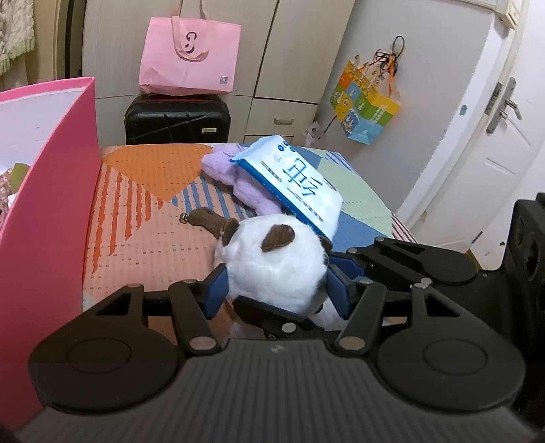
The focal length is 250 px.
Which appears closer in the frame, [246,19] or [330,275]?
[330,275]

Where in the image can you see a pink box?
[44, 218]

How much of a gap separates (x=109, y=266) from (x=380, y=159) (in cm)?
87.6

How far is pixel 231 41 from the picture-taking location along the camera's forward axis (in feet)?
2.30

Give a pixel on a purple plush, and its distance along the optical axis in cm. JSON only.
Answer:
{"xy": [221, 164], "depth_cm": 25.6}

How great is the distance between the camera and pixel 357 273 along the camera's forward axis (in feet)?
0.56

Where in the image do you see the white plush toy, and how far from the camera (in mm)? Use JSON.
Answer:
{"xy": [276, 259], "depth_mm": 141}

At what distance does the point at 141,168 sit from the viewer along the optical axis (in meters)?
0.27

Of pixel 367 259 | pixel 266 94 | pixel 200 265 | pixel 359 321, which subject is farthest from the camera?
pixel 266 94

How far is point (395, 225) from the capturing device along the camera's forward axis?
32.1 cm

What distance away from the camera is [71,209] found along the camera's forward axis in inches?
5.61

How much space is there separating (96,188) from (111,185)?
0.059 feet

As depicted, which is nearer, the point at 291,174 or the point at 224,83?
the point at 291,174

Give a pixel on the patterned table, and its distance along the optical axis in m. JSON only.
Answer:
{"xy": [150, 218], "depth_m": 0.220}

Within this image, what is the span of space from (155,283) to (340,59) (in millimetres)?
1172

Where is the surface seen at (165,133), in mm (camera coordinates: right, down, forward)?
(-346, -240, 718)

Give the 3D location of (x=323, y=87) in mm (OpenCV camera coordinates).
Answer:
(227, -579, 1089)

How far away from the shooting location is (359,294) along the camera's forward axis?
10.5cm

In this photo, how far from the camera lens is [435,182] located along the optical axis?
725mm

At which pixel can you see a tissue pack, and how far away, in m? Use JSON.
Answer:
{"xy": [296, 177], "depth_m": 0.256}

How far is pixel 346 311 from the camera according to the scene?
10.6 centimetres

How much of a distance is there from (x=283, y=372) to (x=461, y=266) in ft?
0.49
